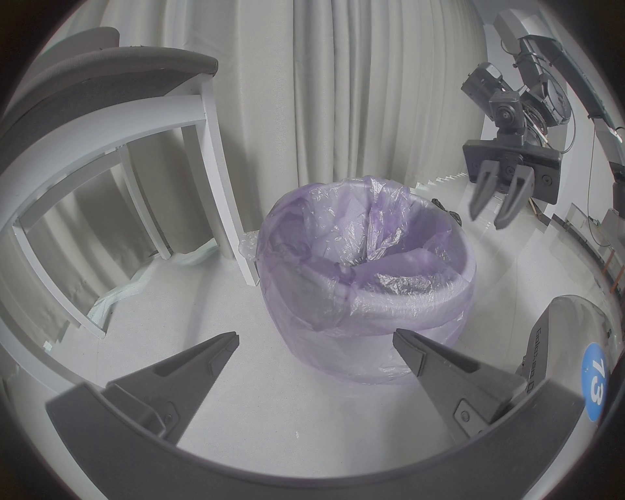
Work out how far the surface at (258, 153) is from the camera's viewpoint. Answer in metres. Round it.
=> It's about 0.39 m away.
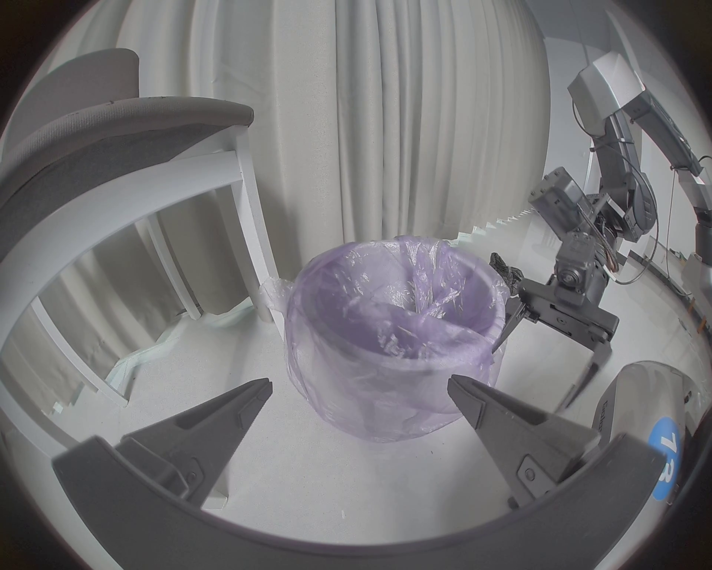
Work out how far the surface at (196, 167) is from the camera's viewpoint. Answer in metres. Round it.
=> It's about 0.13 m away.
